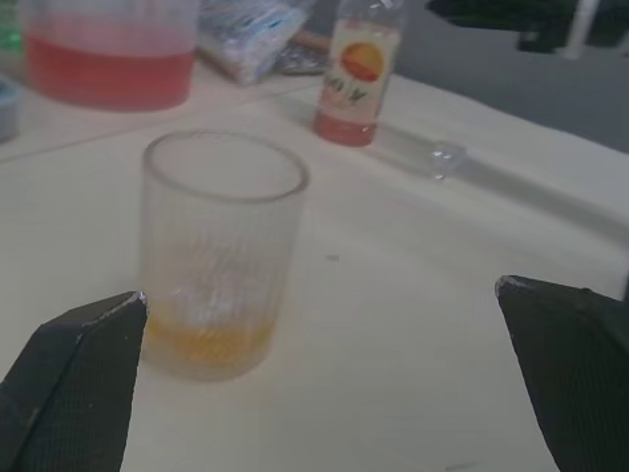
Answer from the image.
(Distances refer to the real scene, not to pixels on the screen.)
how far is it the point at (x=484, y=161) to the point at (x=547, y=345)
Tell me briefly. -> Estimated: 49.8 cm.
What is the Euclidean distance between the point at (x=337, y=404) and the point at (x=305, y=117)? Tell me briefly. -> Best guess: 37.8 cm.
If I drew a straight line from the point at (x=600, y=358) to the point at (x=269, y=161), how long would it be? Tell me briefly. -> Best guess: 18.4 cm.
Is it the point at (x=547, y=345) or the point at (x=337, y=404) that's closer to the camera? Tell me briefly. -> The point at (x=547, y=345), by the look of it.
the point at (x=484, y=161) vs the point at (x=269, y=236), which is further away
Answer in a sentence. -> The point at (x=484, y=161) is deeper.
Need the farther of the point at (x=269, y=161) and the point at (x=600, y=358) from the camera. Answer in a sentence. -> I think the point at (x=269, y=161).
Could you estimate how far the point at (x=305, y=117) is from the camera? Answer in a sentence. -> The point at (x=305, y=117) sits about 55.3 cm away.
